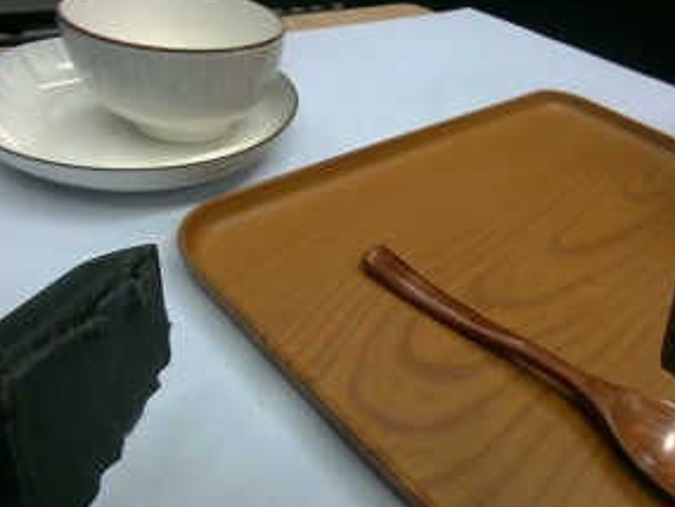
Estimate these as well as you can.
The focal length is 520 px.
In camera coordinates, pixel column 562, row 93 has a depth of 43.7 cm.
The distance between the lens and the spoon at column 579, row 392 is 19.2 cm.
Measured from the camera, the farther of pixel column 197, row 72 and pixel column 583, row 465 is pixel column 197, row 72.
The distance from the camera to pixel column 550, row 446 comes out to 18.1 cm.
Comparing pixel column 103, row 55 with pixel column 496, row 491, the object at greater depth is pixel column 103, row 55.
In this image, the depth of pixel column 81, row 238 is roughly 24.1 cm.
The actual distance between pixel column 103, row 55 and the spoon at column 579, row 392 is close to 25.4 cm.
